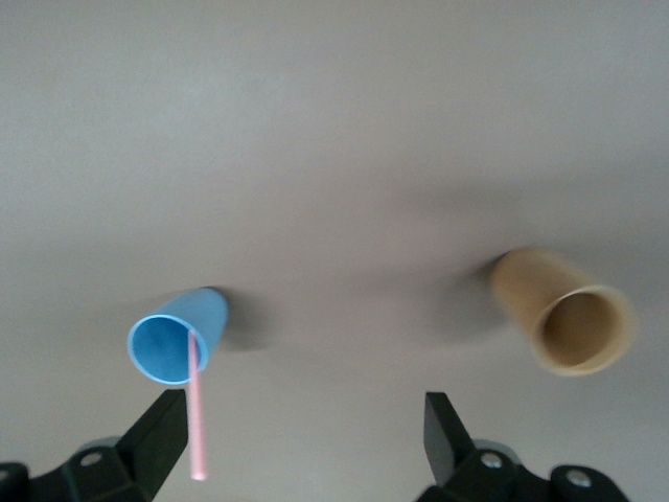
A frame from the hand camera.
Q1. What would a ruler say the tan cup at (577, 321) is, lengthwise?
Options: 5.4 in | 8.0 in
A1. 5.4 in

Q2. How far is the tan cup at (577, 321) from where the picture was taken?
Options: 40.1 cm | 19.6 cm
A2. 40.1 cm

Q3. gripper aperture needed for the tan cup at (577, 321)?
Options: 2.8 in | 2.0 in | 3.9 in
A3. 2.8 in

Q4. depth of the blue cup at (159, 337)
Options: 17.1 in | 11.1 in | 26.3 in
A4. 17.1 in

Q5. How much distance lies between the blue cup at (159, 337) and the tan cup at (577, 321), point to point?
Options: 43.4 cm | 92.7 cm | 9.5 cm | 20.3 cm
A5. 43.4 cm

